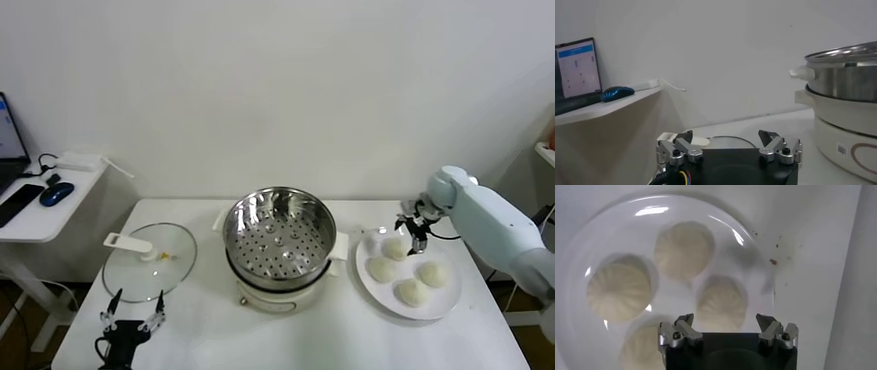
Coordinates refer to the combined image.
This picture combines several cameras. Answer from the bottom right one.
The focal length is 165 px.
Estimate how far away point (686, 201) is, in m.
0.242
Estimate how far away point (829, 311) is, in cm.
32.3
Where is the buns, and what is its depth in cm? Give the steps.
Location: (684, 249)
Opposite edges: (664, 273), (702, 225)
Size in the image = sqrt((702 - 664)^2 + (273 - 225)^2) = 61 px
Actual size: about 9.5 cm
Depth = focal length * actual size / size in the image = 165 * 9.5 / 61 = 25.7 cm
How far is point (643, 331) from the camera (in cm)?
24.5
